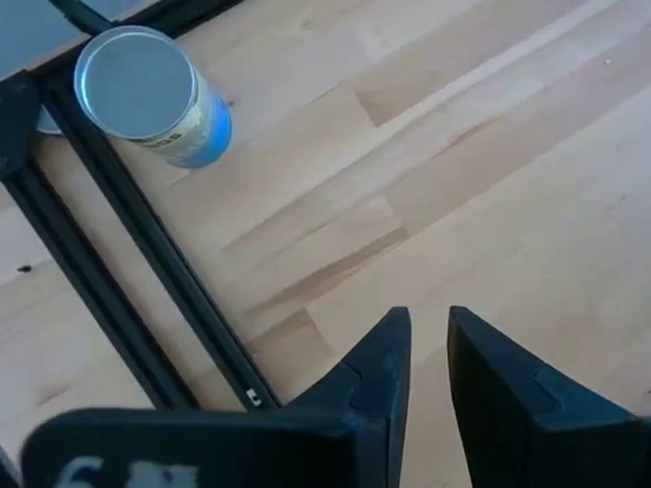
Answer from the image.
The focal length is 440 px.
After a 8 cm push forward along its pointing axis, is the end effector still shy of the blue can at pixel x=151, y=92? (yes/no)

Yes

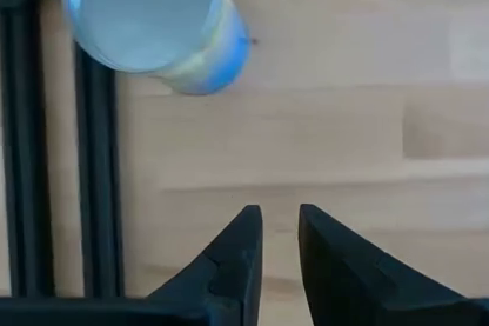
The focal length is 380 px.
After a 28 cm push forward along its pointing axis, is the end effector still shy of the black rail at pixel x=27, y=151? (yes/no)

No

